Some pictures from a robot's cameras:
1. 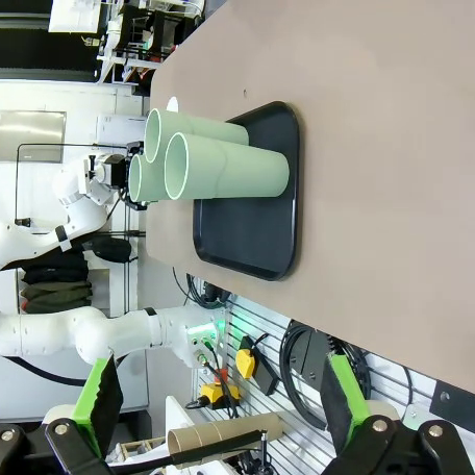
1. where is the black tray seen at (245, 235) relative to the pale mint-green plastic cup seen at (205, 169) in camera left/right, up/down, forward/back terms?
6.4 cm right, 6.7 cm down, 18.4 cm forward.
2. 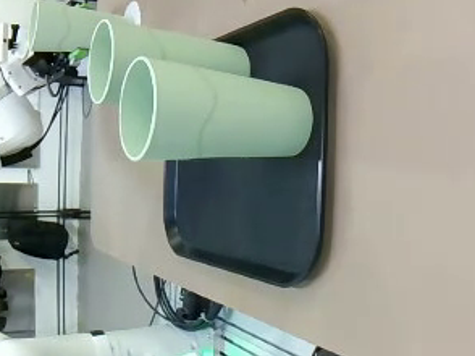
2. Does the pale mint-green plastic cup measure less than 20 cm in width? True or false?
True.
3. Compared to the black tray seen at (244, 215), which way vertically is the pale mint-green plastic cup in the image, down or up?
Up.
